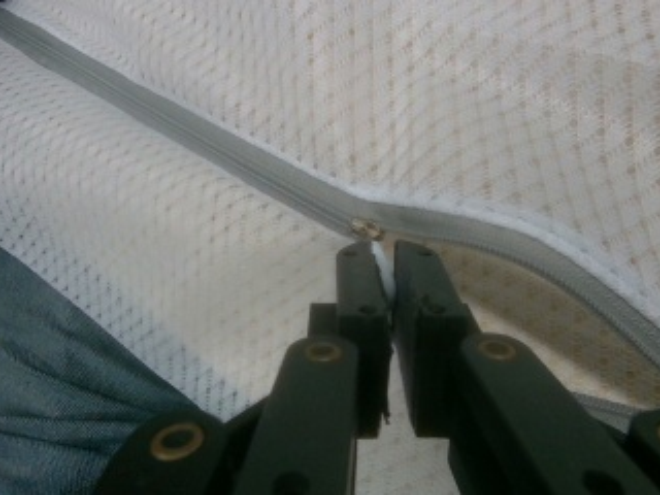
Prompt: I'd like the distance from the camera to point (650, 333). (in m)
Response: 0.106 m

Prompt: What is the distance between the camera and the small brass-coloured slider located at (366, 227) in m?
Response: 0.155 m

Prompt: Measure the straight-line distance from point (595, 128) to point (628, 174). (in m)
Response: 0.020 m

